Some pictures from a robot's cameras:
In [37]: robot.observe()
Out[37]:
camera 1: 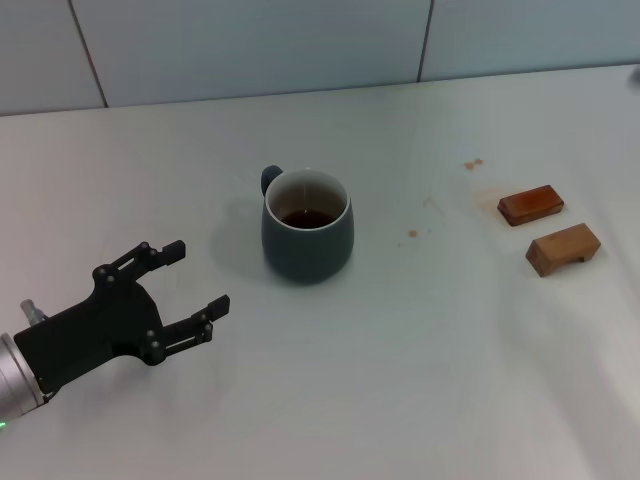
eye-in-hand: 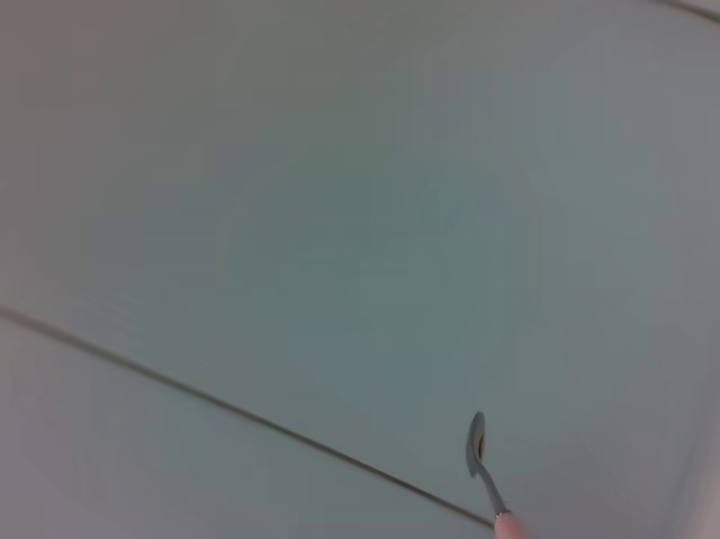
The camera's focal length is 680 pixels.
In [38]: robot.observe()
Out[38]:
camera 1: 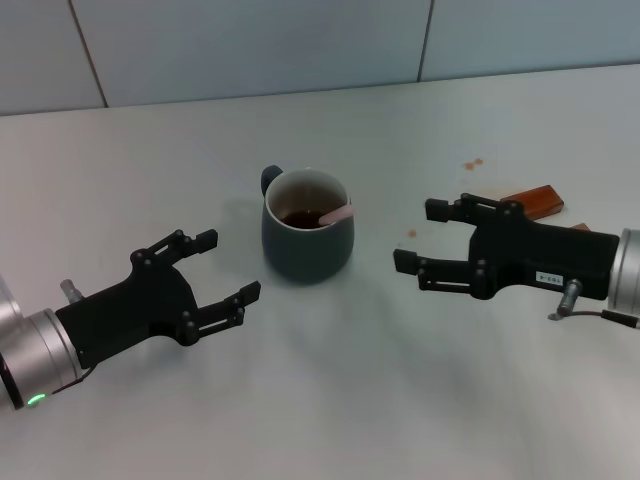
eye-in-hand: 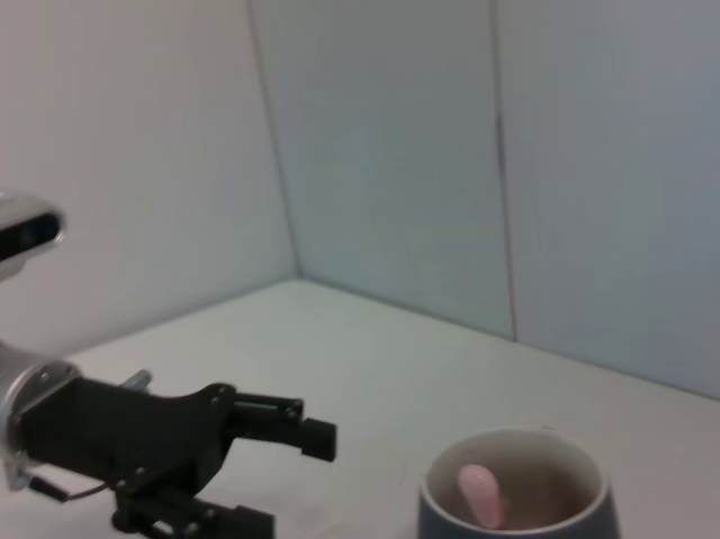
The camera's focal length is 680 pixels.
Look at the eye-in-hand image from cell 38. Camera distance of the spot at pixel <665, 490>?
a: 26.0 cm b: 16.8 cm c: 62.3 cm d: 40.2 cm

d: 40.2 cm

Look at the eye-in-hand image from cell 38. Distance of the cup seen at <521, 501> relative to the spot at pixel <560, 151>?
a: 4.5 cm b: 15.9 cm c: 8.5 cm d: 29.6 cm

d: 29.6 cm

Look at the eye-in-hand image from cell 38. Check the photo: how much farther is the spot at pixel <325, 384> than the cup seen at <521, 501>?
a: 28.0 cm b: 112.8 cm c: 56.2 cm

a: 28.0 cm

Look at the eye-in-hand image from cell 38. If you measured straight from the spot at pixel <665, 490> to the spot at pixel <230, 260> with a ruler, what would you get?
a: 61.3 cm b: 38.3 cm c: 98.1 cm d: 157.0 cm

a: 61.3 cm

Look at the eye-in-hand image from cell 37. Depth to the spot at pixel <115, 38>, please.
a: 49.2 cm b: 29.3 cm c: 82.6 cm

a: 49.2 cm

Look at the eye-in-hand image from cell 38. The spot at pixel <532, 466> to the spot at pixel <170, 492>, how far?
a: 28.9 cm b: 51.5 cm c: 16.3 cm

c: 16.3 cm

